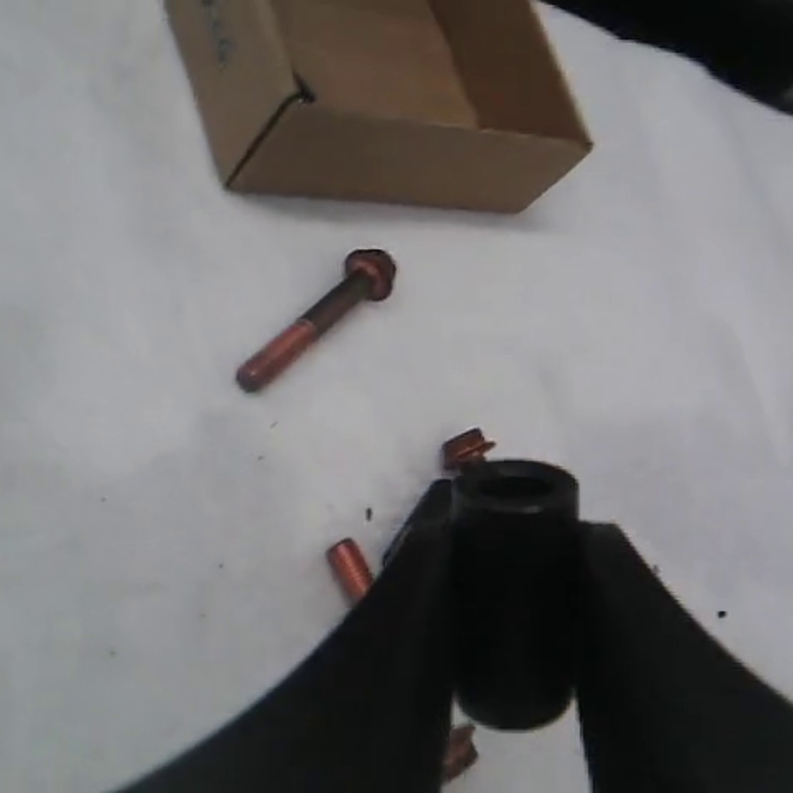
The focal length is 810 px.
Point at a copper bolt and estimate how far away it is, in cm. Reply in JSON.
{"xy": [465, 450], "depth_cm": 27.8}
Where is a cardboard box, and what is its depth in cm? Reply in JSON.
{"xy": [435, 103], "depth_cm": 36.2}
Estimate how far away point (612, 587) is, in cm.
9.5
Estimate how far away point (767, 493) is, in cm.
39.7
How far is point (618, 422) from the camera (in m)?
0.349
